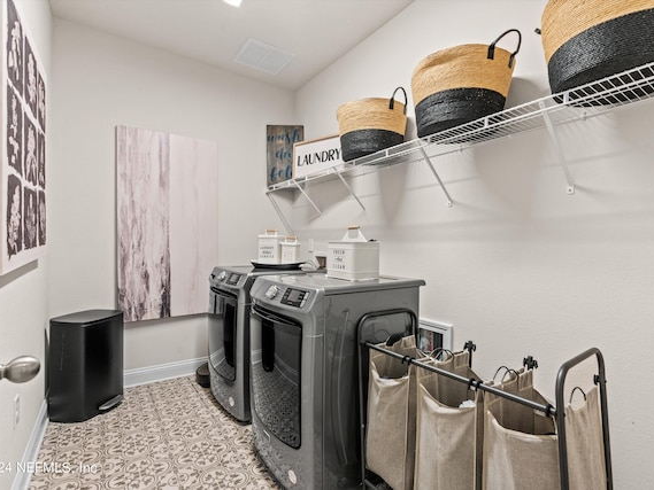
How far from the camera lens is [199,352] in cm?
318

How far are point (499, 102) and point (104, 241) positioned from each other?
2.82m

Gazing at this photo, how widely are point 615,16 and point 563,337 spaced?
1.18 metres

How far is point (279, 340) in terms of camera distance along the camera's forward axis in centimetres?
169

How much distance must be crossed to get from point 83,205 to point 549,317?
3.08m

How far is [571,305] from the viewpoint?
147 centimetres

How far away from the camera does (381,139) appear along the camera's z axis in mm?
2100

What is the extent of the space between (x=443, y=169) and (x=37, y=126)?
2231 mm

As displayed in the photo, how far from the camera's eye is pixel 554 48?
1144 mm

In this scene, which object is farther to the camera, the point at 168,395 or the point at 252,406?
the point at 168,395

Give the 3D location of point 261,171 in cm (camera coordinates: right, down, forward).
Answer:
(-64, -72, 350)

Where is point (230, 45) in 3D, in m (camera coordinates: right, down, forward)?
(-0.77, -1.60, 2.88)

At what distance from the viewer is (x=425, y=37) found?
218cm

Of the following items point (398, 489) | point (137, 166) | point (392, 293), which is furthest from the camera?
point (137, 166)

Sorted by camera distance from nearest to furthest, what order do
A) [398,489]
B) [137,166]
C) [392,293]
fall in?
[398,489] → [392,293] → [137,166]

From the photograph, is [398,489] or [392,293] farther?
[392,293]

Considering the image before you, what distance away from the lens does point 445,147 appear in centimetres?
201

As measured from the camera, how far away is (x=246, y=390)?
7.35 feet

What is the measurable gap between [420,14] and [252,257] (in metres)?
2.41

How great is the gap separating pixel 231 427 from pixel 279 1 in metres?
2.75

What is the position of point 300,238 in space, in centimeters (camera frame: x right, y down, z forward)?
(-25, -7, 350)

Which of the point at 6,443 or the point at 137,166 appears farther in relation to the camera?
the point at 137,166

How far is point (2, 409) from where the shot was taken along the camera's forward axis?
1393mm
